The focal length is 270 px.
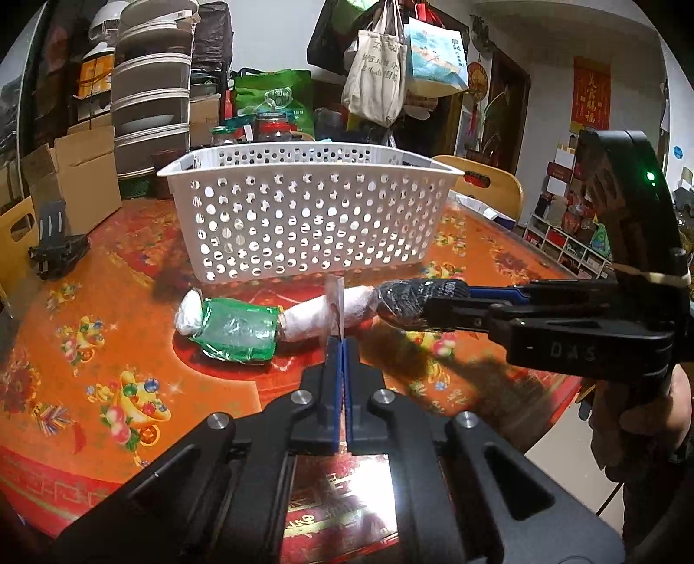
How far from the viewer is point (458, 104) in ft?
5.81

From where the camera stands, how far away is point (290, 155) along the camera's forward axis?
0.38m

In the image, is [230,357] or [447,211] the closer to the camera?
[230,357]

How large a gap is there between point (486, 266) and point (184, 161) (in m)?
0.41

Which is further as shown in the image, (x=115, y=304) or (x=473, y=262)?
(x=473, y=262)

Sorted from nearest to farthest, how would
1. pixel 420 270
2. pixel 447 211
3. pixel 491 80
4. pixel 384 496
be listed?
pixel 384 496 → pixel 420 270 → pixel 447 211 → pixel 491 80

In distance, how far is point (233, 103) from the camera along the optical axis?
3.325 feet

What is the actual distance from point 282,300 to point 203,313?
8.1 centimetres

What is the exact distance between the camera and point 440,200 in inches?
10.38

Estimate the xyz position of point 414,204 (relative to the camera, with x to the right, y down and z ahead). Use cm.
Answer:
(7.3, -6.9, 25.3)

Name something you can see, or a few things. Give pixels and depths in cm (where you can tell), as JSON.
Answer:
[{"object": "flat white cartoon packet", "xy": [336, 304]}, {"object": "white perforated basket", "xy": [304, 217], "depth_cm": 22.5}, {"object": "wooden chair", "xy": [486, 187], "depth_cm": 76.6}, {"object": "black clamp", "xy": [57, 252]}, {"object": "white roll", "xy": [321, 319]}]

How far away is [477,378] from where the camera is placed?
0.606 feet

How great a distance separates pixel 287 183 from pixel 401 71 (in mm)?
942

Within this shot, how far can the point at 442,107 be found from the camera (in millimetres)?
1048

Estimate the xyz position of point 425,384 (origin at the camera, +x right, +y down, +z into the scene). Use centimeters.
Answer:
(6.4, 8.3, 18.1)

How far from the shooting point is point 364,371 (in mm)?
98

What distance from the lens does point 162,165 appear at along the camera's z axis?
46.4 centimetres

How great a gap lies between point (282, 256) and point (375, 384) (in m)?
0.18
